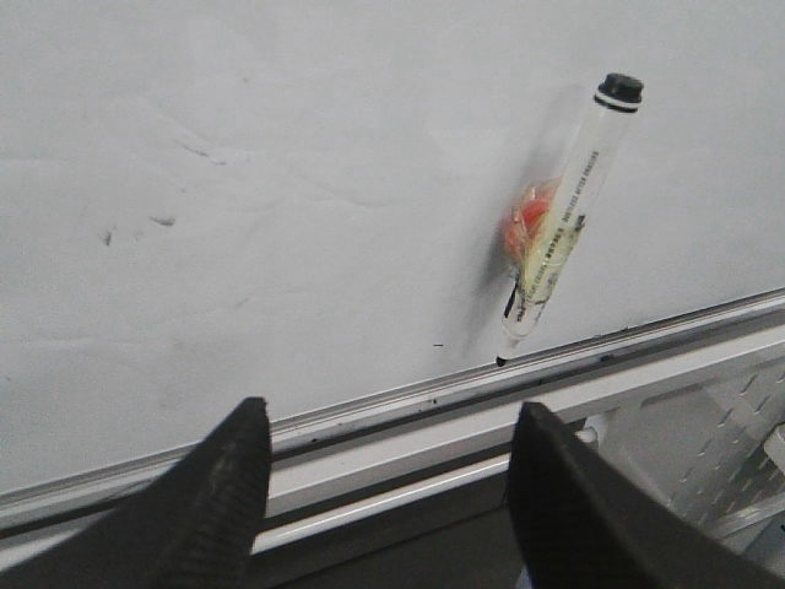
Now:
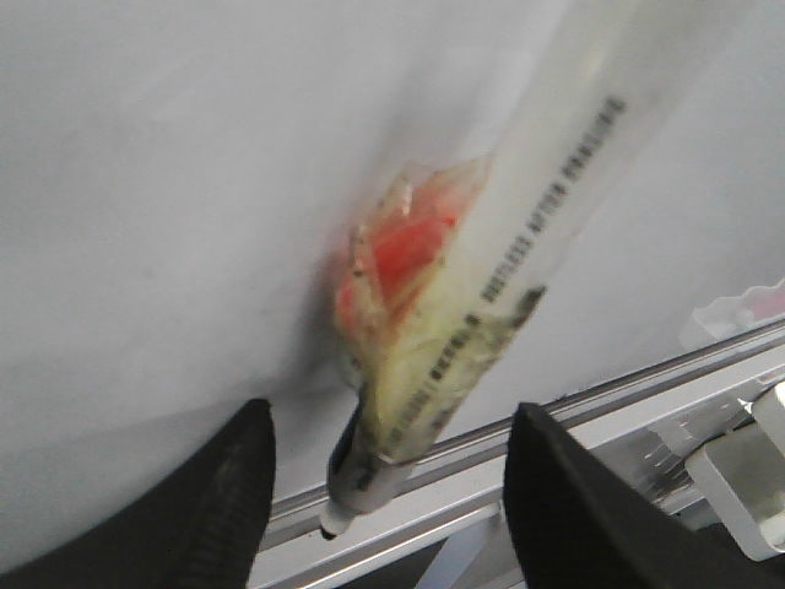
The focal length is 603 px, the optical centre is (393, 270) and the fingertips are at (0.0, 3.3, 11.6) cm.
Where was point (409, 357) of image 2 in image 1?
[537, 250]
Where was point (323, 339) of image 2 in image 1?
[499, 260]
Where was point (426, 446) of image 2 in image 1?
[546, 292]
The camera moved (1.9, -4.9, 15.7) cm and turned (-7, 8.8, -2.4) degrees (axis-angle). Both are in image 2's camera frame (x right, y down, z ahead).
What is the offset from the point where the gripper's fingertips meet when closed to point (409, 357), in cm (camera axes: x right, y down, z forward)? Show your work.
Match in image 1: (537, 250)
Lens distortion: small
Without the rotation = (537, 250) rotated by (7, -8.8, 2.4) degrees = (445, 181)
Disparity in y = 181 - 357 = -176 px
Pixels from centre = 181 - 270 = -89 px
Depth = (focal length * move down - pixels from centre * move ahead) / disparity = (603 * (-4.9) - (-89) * 15.7) / (-176) = (-2954.7 - (-1397.3)) / (-176) = -1557.4 / (-176) = 8.8 cm
Right of the camera = (x - centre x) * depth / focal length = (409 - 393) * 8.8 / 603 = 0.2 cm
Down from the camera = (y - centre y) * depth / focal length = (357 - 270) * 8.8 / 603 = 1.3 cm
Offset = (right, down, depth) - fingertips = (0.2, 1.3, 8.8) - (0.0, 3.3, 11.6) = (0.2, -2.0, -2.8) cm
Would closing now pinch that exact spot? no
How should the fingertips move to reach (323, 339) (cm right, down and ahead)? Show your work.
Match in image 1: (499, 260)
Lens distortion: small
Without the rotation = (499, 260) rotated by (7, -8.8, 2.4) degrees = (408, 189)
Disparity in y = 189 - 339 = -150 px
Pixels from centre = 189 - 270 = -81 px
Depth = (focal length * move down - pixels from centre * move ahead) / disparity = (603 * (-4.9) - (-81) * 15.7) / (-150) = (-2954.7 - (-1271.7)) / (-150) = -1683 / (-150) = 11.2 cm
Right of the camera = (x - centre x) * depth / focal length = (323 - 393) * 11.2 / 603 = -1.3 cm
Down from the camera = (y - centre y) * depth / focal length = (339 - 270) * 11.2 / 603 = 1.3 cm
Offset = (right, down, depth) - fingertips = (-1.3, 1.3, 11.2) - (0.0, 3.3, 11.6) = (-1.3, -2.0, -0.4) cm
Would closing now pinch that exact spot? no
